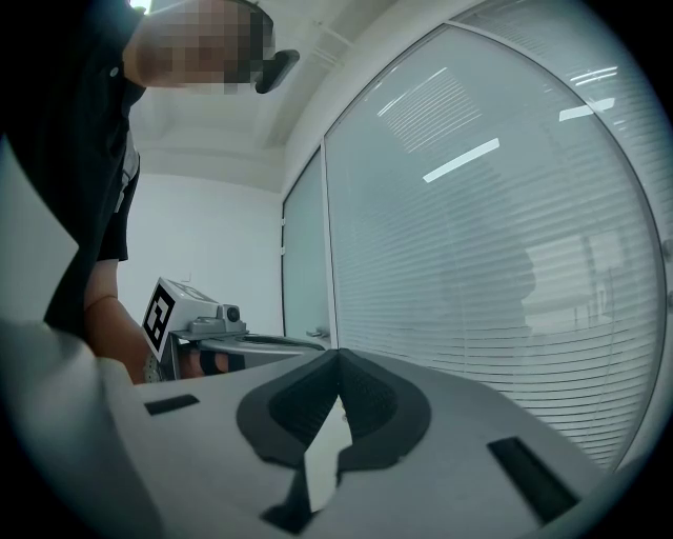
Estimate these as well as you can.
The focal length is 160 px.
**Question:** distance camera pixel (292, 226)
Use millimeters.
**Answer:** 1375 mm.

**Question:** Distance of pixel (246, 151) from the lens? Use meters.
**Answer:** 1.687 m.

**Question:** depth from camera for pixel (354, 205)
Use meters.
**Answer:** 0.690 m.

